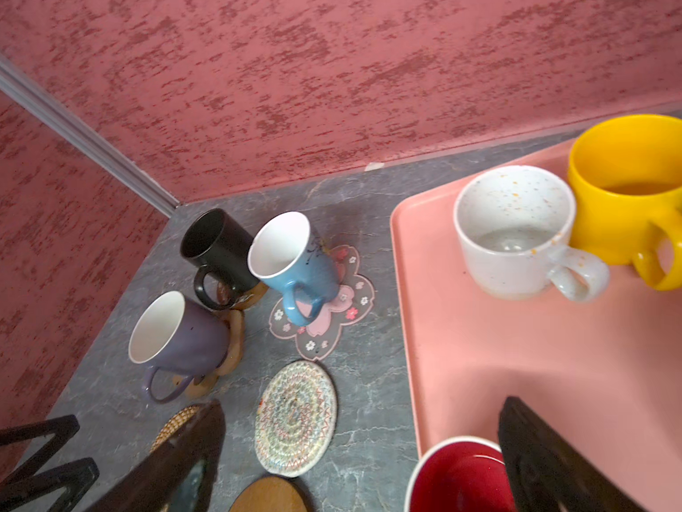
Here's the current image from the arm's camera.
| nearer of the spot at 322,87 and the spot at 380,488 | The spot at 380,488 |
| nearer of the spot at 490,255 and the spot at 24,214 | The spot at 490,255 |
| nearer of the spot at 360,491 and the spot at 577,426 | The spot at 577,426 |
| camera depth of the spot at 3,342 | 56cm |
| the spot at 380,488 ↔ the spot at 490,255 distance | 21cm |
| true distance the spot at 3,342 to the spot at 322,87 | 69cm |
